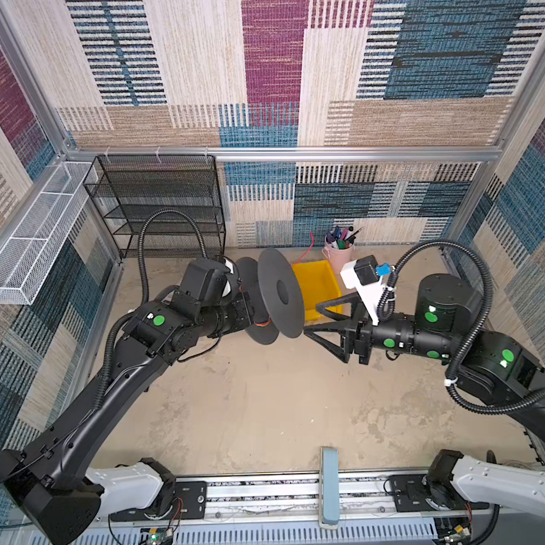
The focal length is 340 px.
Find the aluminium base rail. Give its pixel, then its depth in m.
(279, 509), 0.736 m
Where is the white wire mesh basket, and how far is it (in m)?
(17, 274), 0.715 m
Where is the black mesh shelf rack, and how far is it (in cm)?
(158, 202), 112.2 cm
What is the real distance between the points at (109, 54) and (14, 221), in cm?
43.3
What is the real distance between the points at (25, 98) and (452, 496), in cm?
127.0
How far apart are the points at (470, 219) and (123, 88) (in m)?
1.107
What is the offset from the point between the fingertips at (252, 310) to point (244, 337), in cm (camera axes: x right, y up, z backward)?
-1.5, -5.2, 3.0
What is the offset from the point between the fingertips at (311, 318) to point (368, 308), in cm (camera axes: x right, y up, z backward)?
7.1, 2.2, 7.4
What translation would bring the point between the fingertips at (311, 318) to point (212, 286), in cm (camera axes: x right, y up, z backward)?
-15.3, 5.1, 3.8
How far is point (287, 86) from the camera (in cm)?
85.6
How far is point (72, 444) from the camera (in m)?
0.393
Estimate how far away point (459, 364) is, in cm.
42.2
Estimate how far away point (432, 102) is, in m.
0.894
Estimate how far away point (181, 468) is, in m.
0.785
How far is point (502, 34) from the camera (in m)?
0.784
